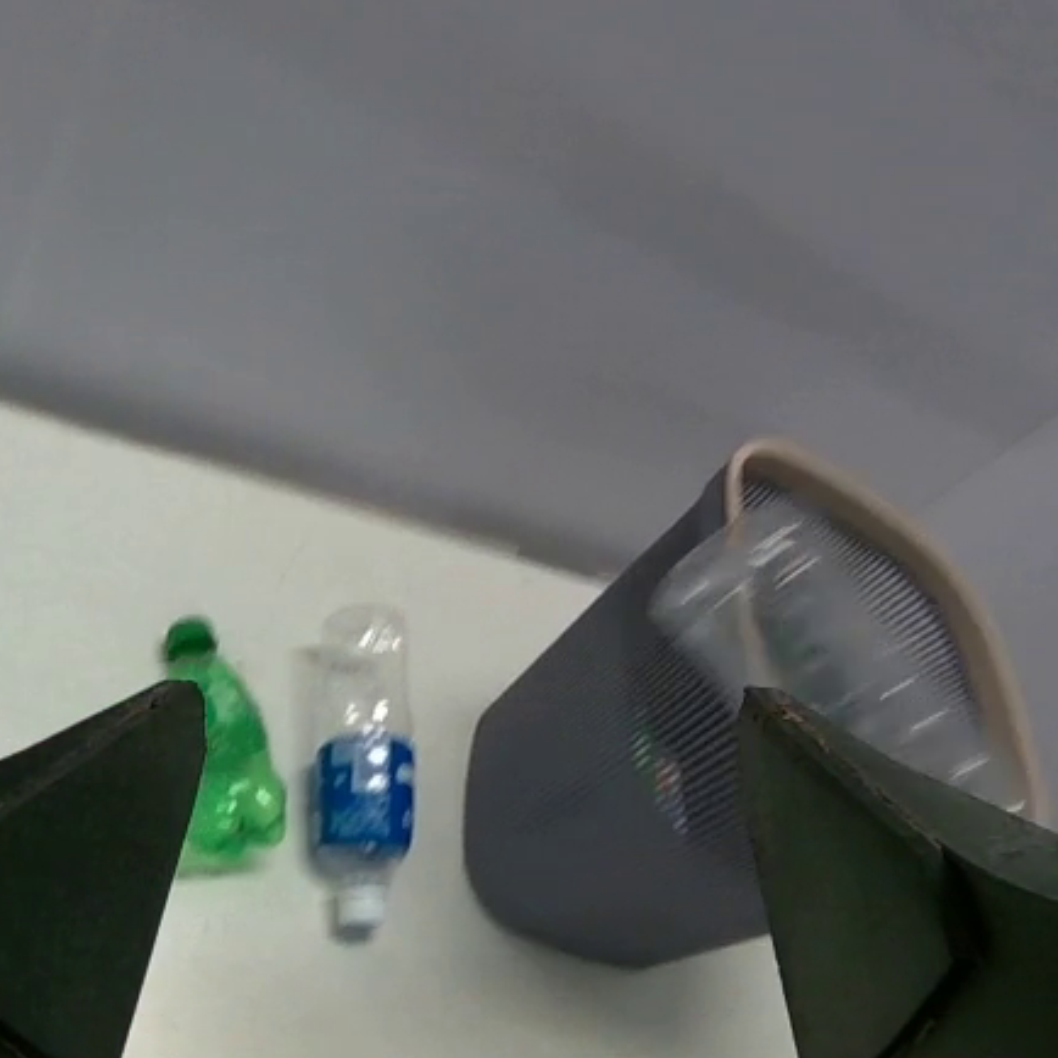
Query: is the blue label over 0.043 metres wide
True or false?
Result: true
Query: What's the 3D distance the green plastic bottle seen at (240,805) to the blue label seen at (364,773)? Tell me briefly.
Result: Roughly 0.084 metres in a straight line.
